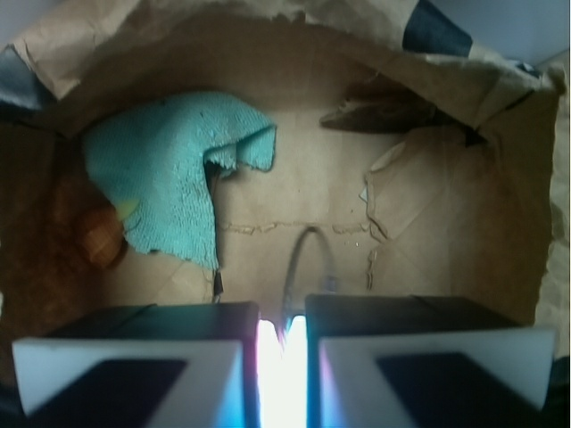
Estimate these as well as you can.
Measured from the camera, the closer of point (519, 118) and point (487, 265) is point (519, 118).
The vector from point (148, 176) to point (487, 265) has a length of 21.1 cm.
Relative to the camera, point (445, 120) sits at a depth of 17.6 cm.
Point (40, 309) lies at roughly 16.1 cm from the camera.
The camera sees point (486, 164) at a depth of 16.6 cm.
